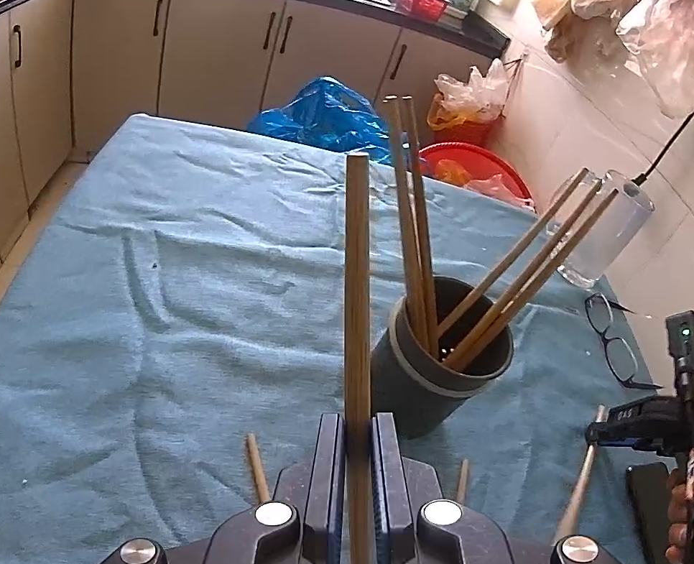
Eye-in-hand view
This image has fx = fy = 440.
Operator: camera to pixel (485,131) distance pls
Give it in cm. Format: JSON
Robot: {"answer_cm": 122.9}
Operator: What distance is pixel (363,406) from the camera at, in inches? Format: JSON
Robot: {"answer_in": 4.5}
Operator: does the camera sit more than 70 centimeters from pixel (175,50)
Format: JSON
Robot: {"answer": true}
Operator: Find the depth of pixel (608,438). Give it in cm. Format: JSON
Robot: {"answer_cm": 33.4}
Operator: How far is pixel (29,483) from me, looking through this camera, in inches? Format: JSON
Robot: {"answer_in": 8.0}
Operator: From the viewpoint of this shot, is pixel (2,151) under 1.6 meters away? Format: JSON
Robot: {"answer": true}
